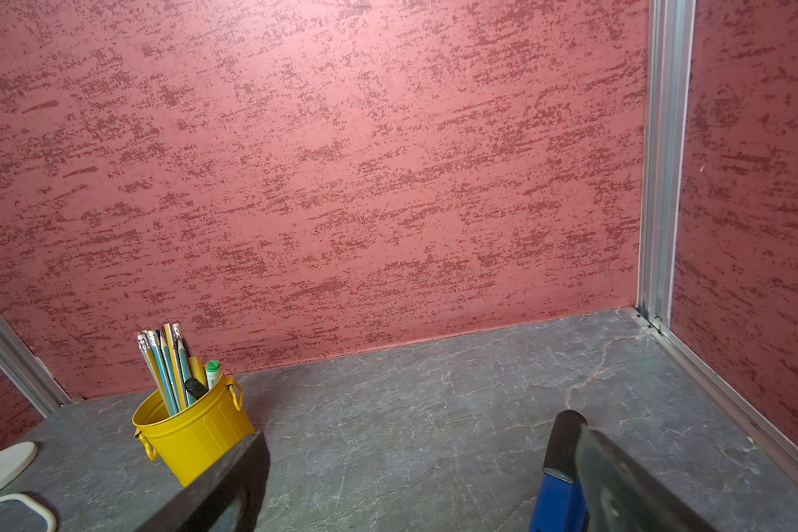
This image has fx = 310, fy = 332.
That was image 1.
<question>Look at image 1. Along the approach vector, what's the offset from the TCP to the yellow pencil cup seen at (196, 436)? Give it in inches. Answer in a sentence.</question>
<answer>For the fingertips to be even with the yellow pencil cup seen at (196, 436), the arm must advance 7.1 in.</answer>
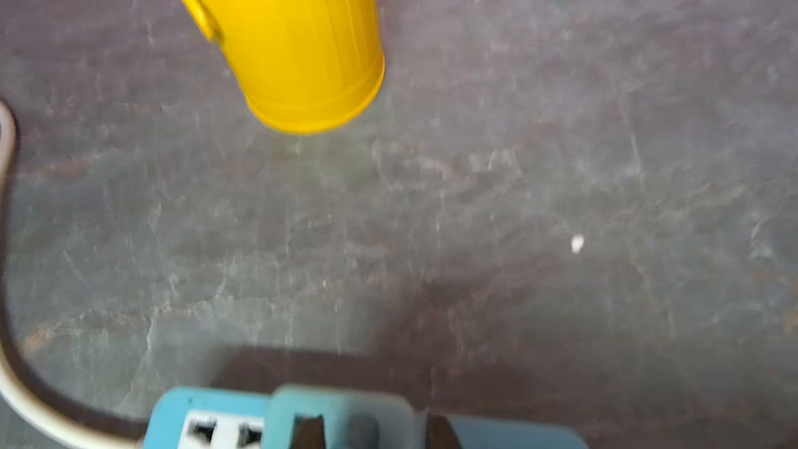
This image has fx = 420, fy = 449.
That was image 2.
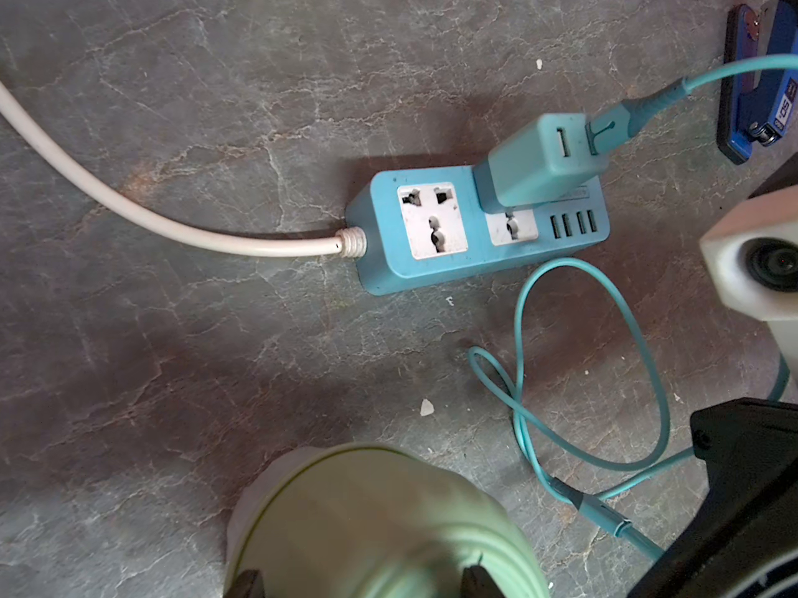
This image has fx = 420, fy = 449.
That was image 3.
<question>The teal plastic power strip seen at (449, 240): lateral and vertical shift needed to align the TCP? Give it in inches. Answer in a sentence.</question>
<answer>Before approaching the teal plastic power strip seen at (449, 240), the arm must first move 1.7 in right and 1.6 in up.</answer>
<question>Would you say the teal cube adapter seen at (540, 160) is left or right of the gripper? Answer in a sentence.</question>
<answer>The side of the gripper that the teal cube adapter seen at (540, 160) is on is the right.</answer>
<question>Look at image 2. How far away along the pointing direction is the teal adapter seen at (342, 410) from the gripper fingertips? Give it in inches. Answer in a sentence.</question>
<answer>The remaining forward travel before the fingers are even with the teal adapter seen at (342, 410) is 0.5 in.</answer>
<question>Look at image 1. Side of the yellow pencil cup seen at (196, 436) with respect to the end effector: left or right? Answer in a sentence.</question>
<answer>Horizontally, the yellow pencil cup seen at (196, 436) is offset from the gripper to the left.</answer>
